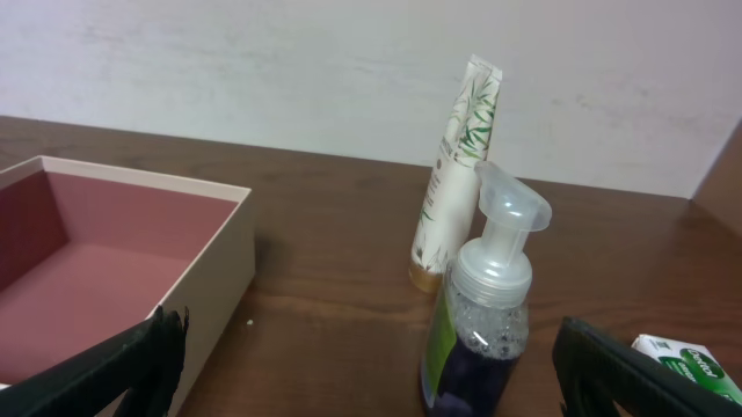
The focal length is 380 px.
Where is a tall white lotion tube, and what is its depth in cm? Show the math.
Pixel: (449, 203)
Edge pixels: (425, 290), (488, 63)
Size in pixels = sqrt((488 - 425)^2 + (290 - 63)^2) = 236 px
Actual size: about 20.3 cm
Depth = focal length * actual size / size in pixels = 380 * 20.3 / 236 = 32.7 cm
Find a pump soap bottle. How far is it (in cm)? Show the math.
Pixel: (478, 336)
Edge pixels: (443, 284), (525, 305)
Size in pixels = sqrt((525 - 443)^2 + (305 - 284)^2) = 85 px
Actual size: about 4.5 cm
Depth = focal length * actual size / size in pixels = 380 * 4.5 / 85 = 20.1 cm
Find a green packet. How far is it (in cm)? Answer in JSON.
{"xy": [684, 357], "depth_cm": 28.4}
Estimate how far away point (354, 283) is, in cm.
36.1
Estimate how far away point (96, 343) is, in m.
0.271
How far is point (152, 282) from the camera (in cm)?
32.8
